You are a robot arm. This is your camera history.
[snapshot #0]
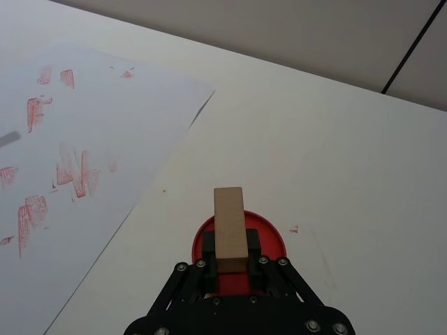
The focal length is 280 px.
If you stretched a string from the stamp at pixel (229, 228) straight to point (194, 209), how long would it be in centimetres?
6.3 centimetres
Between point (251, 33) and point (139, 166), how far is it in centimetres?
23.9 centimetres
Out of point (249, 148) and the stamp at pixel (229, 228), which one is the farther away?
point (249, 148)
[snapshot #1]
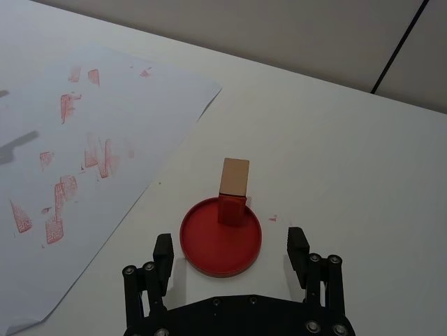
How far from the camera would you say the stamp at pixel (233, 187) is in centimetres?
19.9 centimetres
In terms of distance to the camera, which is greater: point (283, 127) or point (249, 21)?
point (249, 21)
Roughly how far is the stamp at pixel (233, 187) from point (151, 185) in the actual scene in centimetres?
9.0 centimetres
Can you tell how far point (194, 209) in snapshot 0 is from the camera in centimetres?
21.5 centimetres
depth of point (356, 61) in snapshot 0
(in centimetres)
34.2 centimetres
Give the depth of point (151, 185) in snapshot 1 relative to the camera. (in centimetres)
25.2 centimetres
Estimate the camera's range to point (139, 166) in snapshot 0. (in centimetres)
23.3 centimetres
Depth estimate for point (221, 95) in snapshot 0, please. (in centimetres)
29.4 centimetres
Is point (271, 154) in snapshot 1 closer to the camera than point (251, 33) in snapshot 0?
yes
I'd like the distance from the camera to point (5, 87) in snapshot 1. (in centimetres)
30.7 centimetres
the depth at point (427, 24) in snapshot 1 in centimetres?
30.5 centimetres
